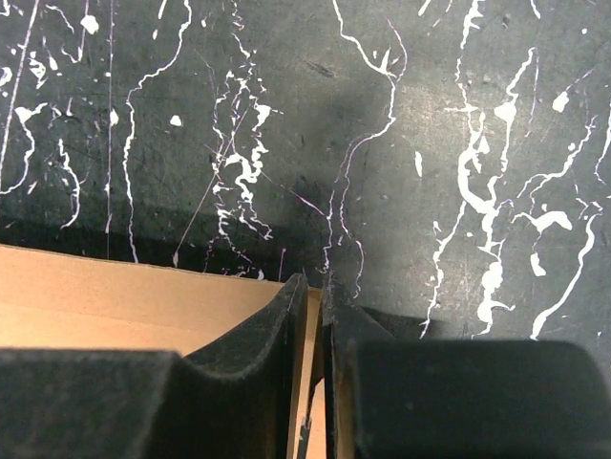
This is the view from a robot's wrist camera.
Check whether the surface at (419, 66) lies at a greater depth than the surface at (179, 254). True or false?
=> False.
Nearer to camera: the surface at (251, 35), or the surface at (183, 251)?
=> surface at (251, 35)
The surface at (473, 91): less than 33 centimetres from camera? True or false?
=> True.
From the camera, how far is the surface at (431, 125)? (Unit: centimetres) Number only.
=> 16.4
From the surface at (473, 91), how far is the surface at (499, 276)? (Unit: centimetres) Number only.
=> 8.0
